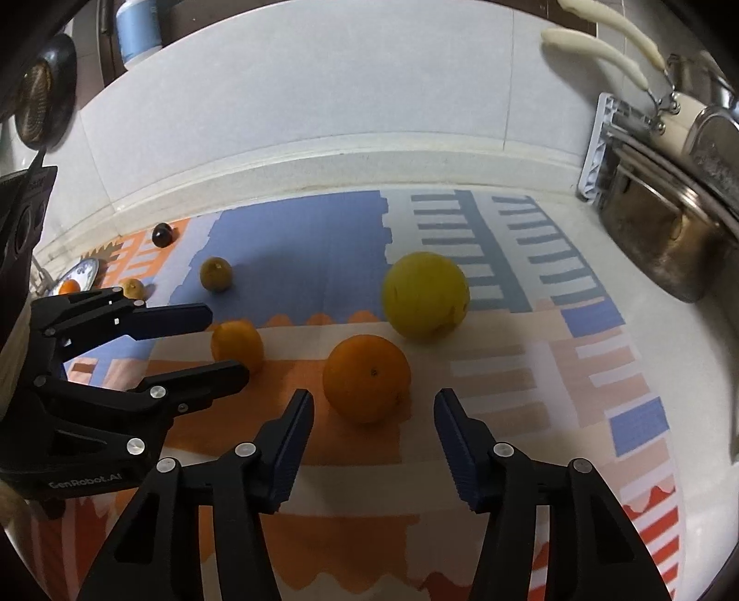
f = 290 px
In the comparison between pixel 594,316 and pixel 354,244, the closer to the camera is pixel 594,316.
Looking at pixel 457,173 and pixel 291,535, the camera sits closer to pixel 291,535.
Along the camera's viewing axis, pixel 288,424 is 0.09 meters out.
